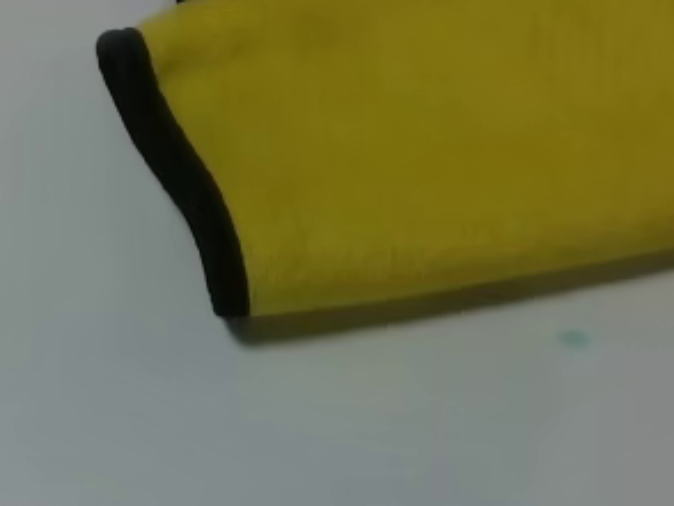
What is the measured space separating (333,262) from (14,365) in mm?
94

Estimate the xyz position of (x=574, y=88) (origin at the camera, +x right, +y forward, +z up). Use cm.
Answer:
(6.6, 39.6, 4.6)

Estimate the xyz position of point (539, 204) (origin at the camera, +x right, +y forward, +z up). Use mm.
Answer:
(54, 378, 13)

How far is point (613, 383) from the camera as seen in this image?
38.6 cm

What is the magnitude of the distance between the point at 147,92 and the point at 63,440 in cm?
10.1

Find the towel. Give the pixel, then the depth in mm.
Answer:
(542, 88), 397 mm

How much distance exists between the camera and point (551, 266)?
382 mm

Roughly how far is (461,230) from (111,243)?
10.8 cm

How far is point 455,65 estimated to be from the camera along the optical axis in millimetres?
400

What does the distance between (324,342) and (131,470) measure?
0.067 metres

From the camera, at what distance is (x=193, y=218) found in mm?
379

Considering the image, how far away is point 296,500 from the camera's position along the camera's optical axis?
35.9 cm

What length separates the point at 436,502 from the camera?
0.360m

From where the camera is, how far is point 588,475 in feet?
1.205

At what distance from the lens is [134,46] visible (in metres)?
0.399
